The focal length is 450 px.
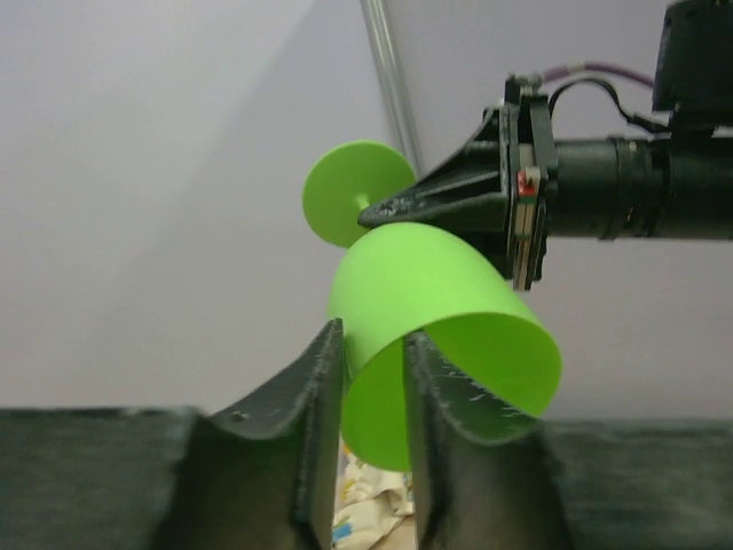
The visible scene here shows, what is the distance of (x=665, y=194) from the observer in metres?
0.228

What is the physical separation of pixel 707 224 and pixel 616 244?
1.446 ft

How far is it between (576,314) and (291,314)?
0.461 m

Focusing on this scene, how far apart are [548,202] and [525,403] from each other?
10.6 centimetres

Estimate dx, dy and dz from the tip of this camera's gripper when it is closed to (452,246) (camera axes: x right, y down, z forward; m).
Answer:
(0.032, -0.031, 0.032)

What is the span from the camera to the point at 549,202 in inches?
8.91

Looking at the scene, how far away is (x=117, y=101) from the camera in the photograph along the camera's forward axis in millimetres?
603

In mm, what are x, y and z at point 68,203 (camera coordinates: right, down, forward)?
(-389, -92, 566)

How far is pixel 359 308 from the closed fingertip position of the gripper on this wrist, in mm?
14

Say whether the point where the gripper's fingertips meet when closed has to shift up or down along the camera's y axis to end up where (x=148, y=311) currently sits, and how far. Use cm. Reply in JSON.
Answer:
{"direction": "down", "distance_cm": 3.0}

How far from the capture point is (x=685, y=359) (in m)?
0.602

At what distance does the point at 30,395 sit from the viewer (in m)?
0.537

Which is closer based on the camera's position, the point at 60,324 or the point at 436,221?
the point at 436,221

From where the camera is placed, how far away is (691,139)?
0.758 feet

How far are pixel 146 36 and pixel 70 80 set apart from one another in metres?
0.125

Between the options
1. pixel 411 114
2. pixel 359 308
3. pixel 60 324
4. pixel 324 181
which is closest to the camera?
pixel 359 308

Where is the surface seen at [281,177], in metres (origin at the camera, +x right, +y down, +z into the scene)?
(-0.152, -0.164, 0.744)

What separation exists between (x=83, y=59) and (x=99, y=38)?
1.50 inches

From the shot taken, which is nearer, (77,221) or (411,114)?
(77,221)

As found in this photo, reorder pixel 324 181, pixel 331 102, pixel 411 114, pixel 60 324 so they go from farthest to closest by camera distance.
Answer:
pixel 411 114, pixel 331 102, pixel 60 324, pixel 324 181

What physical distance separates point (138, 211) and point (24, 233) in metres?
0.130

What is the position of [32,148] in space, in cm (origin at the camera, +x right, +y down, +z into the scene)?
(-41.9, -15.7, 54.5)

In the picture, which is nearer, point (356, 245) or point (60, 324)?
point (356, 245)

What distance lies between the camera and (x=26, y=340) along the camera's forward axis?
536mm

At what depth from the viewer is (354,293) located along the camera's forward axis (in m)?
0.170

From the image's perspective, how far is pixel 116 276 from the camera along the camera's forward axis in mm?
595

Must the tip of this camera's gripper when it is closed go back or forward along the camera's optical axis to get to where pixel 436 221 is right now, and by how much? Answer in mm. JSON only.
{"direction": "forward", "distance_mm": 86}
